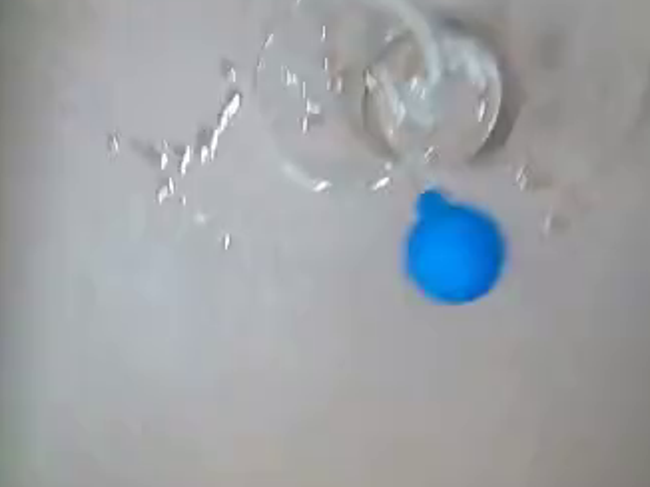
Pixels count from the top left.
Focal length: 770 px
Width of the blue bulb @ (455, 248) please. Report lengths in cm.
approximately 3.3 cm
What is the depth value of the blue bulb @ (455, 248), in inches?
approximately 9.8 in
